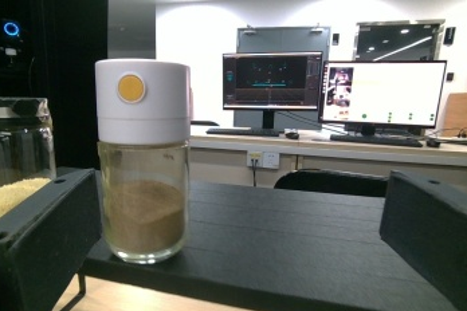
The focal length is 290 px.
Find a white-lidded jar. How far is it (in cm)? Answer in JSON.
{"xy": [142, 85], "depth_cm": 16.0}
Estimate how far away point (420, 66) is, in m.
1.503
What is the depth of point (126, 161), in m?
0.170
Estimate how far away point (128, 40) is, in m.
4.918
